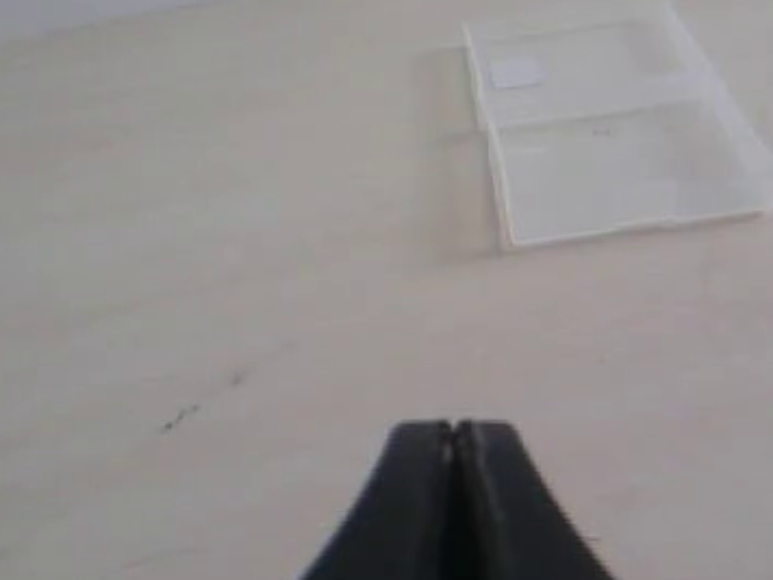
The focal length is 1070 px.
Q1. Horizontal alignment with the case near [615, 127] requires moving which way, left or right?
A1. right

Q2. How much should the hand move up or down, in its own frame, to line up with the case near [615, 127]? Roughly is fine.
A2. down by 6 centimetres

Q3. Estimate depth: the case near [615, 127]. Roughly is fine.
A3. approx. 49 centimetres

